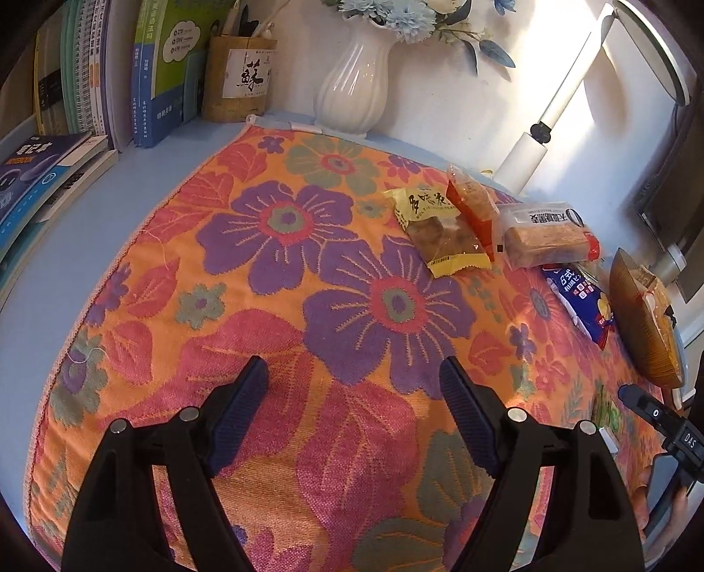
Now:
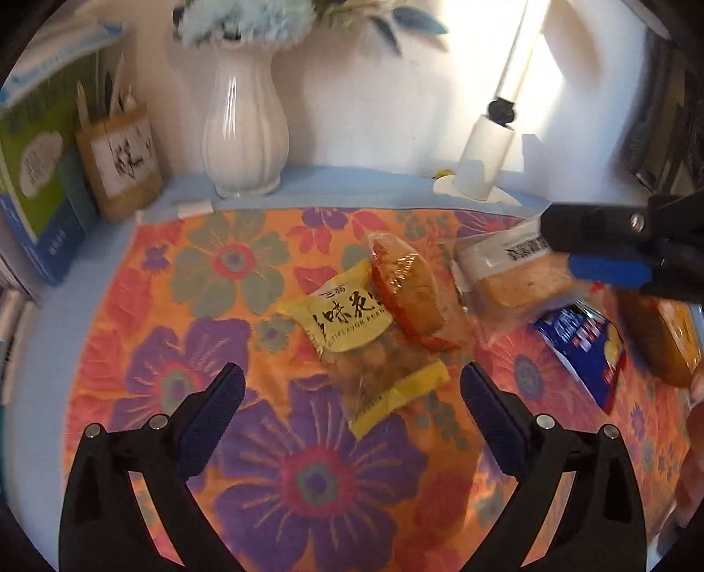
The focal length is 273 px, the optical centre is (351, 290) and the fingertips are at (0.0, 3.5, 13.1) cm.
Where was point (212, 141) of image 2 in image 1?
[333, 85]
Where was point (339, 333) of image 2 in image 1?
[427, 207]
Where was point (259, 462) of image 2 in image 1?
[354, 277]
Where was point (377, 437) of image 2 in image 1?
[443, 286]
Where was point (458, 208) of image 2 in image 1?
[497, 189]
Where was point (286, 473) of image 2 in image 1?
[375, 289]
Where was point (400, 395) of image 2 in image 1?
[461, 262]
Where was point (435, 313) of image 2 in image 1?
[489, 212]
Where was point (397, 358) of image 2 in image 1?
[459, 239]
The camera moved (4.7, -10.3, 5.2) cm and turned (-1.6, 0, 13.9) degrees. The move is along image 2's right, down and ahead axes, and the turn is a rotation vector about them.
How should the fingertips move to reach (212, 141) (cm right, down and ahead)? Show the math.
Same point in image 1: (333, 85)
Lens distortion: too large to triangulate
Depth ≈ 20.1 cm
Right of the camera ≈ -12.9 cm
Down from the camera ≈ -13.8 cm
From the fingertips = (right, down, depth) - fingertips = (-12.9, -13.8, 20.1) - (0.0, 3.5, 13.1) = (-12.9, -17.3, 7.0) cm
Is that point where the fingertips would close? no
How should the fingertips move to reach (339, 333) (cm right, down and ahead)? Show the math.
Same point in image 1: (427, 207)
Lens distortion: small
With the camera's turn undone = (427, 207) rotated by (1.6, 0, -13.9) degrees = (404, 183)
Parallax in y = 183 - 333 = -150 px
Pixels from centre = 183 - 290 = -107 px
Depth = (focal length · move down - pixels from centre · move ahead) / parallax = (273 · (-10.3) - (-107) · 5.2) / (-150) = (-2811.9 - (-556.4)) / (-150) = -2255.5 / (-150) = 15.0 cm
Right of the camera = (x - centre x) · depth / focal length = (339 - 351) · 15.0 / 273 = -0.7 cm
Down from the camera = (y - centre y) · depth / focal length = (333 - 290) · 15.0 / 273 = 2.4 cm
From the fingertips = (right, down, depth) - fingertips = (-0.7, 2.4, 15.0) - (0.0, 3.5, 13.1) = (-0.7, -1.1, 1.9) cm
Is that point where the fingertips would close? no
